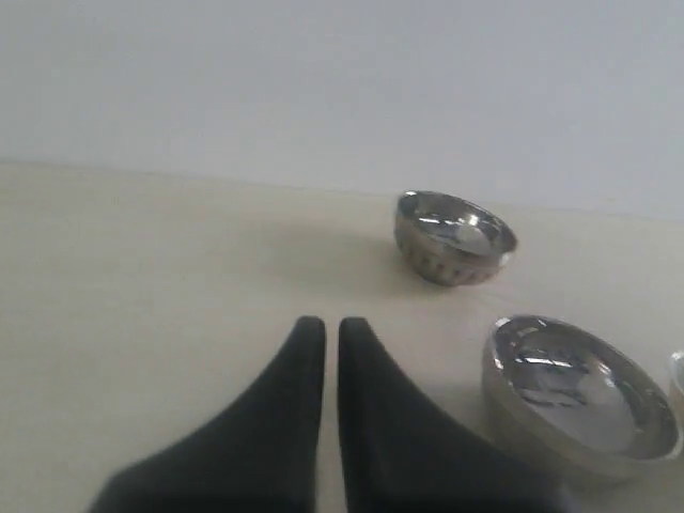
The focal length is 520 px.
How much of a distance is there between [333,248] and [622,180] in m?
0.568

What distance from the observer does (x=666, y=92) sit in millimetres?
819

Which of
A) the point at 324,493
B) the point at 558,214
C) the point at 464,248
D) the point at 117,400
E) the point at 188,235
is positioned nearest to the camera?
the point at 324,493

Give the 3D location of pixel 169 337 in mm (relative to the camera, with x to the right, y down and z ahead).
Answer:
(-137, 84, 423)

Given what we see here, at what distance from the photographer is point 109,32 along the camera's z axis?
0.557 metres

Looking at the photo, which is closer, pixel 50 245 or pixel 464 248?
pixel 50 245

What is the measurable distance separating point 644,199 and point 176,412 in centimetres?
88.0

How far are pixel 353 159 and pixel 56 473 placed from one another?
0.518 meters

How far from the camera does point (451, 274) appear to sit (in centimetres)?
57.1

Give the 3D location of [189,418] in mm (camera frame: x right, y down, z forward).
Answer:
(-102, 126, 361)

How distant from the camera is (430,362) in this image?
468 mm

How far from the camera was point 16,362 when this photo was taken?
14.49 inches

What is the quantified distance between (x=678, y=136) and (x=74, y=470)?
95.6 centimetres

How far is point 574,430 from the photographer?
0.415 metres

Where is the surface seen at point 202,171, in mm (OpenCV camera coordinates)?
(-176, -78, 673)

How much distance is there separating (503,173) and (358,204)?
250 mm

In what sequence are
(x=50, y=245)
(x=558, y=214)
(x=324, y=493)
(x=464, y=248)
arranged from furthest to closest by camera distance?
(x=558, y=214) → (x=464, y=248) → (x=50, y=245) → (x=324, y=493)

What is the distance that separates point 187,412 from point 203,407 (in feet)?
0.036

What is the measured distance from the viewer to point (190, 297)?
0.471 metres

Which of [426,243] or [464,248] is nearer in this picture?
[426,243]

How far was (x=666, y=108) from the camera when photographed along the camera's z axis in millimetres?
836

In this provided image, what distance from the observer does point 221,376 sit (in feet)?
1.307

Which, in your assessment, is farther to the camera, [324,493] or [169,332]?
[169,332]
